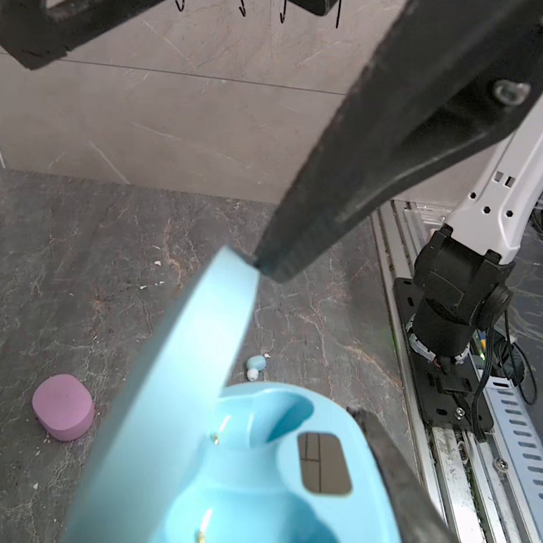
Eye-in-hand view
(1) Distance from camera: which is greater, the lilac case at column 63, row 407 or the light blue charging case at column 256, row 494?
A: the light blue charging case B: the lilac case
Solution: B
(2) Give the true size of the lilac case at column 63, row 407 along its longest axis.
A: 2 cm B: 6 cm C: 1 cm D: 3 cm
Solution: B
